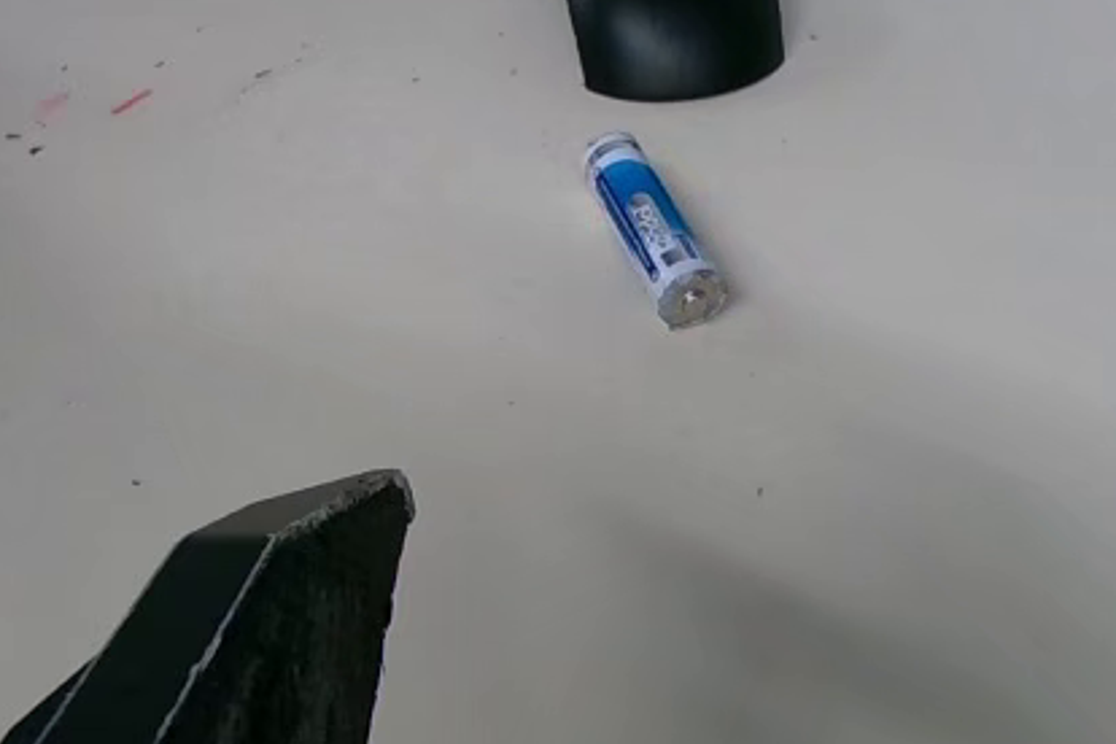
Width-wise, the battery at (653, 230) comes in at 14 mm.
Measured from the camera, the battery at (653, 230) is 206 mm away.
